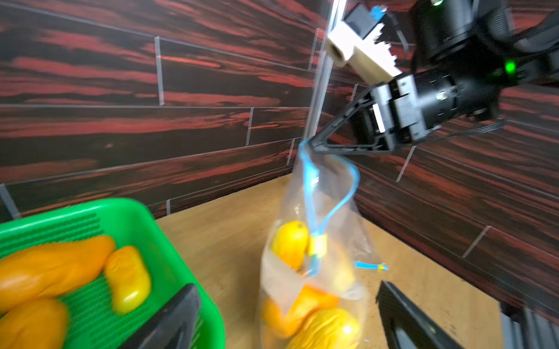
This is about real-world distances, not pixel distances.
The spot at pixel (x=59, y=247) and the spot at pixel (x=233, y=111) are 0.398 meters apart.
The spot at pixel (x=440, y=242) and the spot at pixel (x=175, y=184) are 0.719 meters apart.
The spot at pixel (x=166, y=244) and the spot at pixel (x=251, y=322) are 0.191 meters apart.
